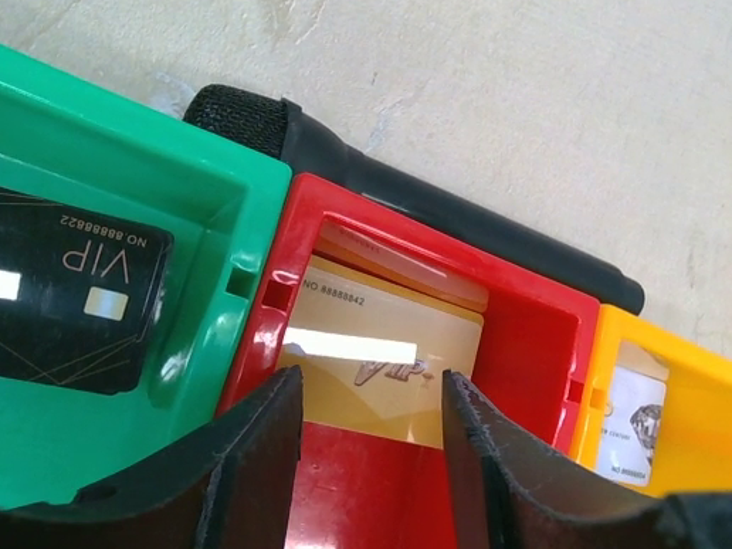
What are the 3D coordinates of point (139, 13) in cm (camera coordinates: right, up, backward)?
(-8.5, 9.9, -21.6)

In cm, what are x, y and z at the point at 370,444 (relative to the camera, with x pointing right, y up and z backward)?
(0.2, -7.3, -23.6)

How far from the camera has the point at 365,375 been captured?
0.21 metres

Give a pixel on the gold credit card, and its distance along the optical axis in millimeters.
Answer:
(385, 358), 213 millimeters

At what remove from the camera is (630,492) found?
0.227 feet

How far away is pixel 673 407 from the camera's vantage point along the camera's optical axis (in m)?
0.27

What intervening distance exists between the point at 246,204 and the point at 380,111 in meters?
0.13

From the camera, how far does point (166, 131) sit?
141mm

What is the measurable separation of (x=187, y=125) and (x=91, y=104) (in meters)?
0.02

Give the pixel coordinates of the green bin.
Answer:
[223,214]

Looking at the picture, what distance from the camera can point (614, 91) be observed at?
1.033ft

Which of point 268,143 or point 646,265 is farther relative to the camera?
point 646,265

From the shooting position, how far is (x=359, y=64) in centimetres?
25.1

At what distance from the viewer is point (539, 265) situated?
23.7cm

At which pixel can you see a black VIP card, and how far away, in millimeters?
(37, 300), 170 millimeters

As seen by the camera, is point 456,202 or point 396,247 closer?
point 396,247

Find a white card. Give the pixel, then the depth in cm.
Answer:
(633, 427), 26.4 cm

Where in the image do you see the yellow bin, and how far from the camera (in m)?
(711,413), 0.253 m

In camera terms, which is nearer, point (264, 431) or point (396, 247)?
point (264, 431)

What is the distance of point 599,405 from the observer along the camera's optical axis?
0.625 ft

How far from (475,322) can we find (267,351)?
110 mm

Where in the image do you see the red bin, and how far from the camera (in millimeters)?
(534, 342), 206 millimeters
